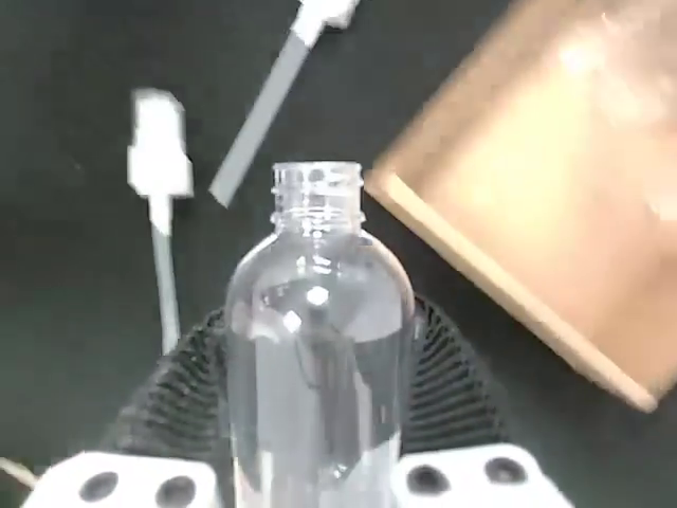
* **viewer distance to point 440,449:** 0.08 m
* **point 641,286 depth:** 0.25 m
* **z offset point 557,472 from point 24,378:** 0.05 m
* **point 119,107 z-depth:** 0.21 m
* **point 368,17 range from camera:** 0.22 m
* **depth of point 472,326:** 0.25 m
